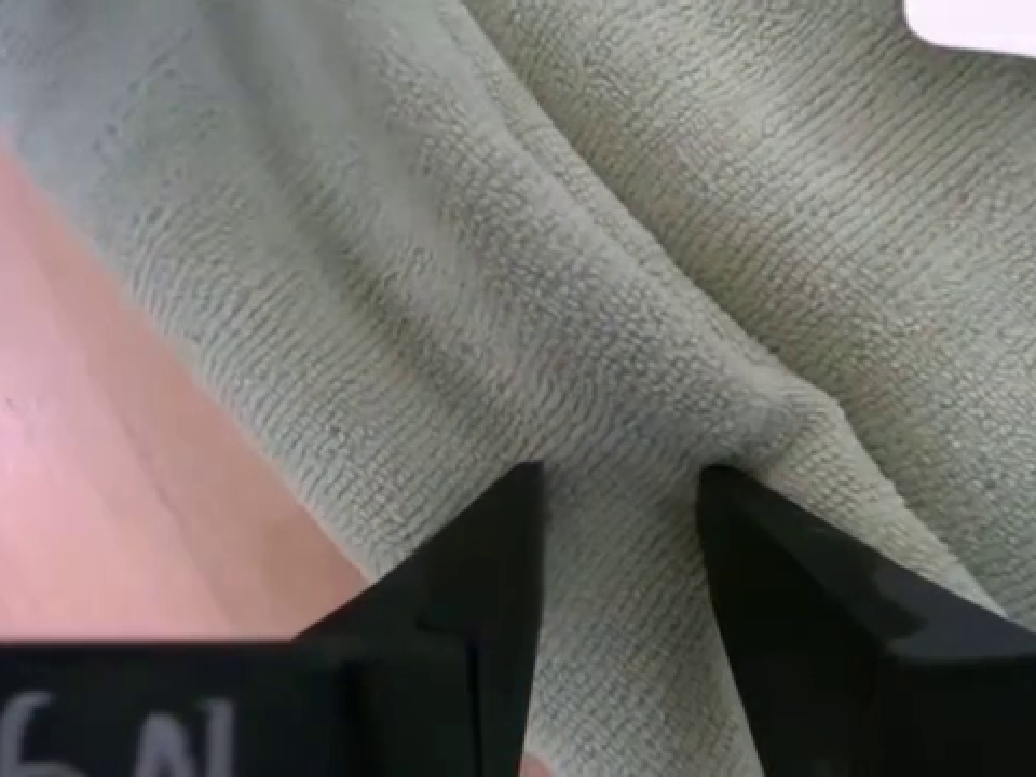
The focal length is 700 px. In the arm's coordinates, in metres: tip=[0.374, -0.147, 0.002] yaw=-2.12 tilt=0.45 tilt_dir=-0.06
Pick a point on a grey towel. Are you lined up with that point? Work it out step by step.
Grey towel: pixel (626, 238)
Where the gripper would land: (634, 511)
Error right in the picture: about 0.000 m
Error up in the picture: about 0.041 m
Picture right, in the arm's axes = (cos(yaw), sin(yaw)) = (cos(-2.12), sin(-2.12)) = (-0.522, -0.853)
Picture up, in the arm's axes = (-sin(yaw), cos(yaw)) = (0.853, -0.522)
Move = error right * picture right + error up * picture up = 0.000 * (-0.522, -0.853) + 0.041 * (0.853, -0.522) = (0.035, -0.021) m
Target = tip + move = (0.374, -0.147) + (0.035, -0.021) = (0.409, -0.168) m
Distance to move = sqrt(0.035^2 + (-0.021)^2) = 0.041 m
Lined up (within 0.02 m)? 0.041 >= 0.02, so no
